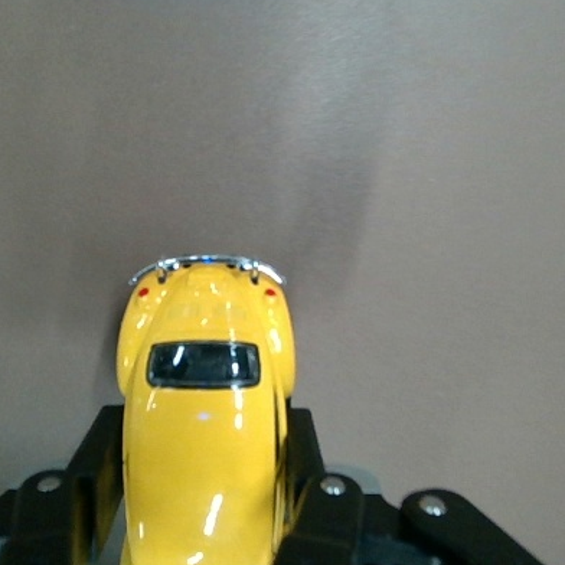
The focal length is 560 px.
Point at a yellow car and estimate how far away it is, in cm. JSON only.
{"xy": [205, 343], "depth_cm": 13.6}
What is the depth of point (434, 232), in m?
0.183
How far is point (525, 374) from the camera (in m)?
0.188
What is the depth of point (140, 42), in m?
0.173
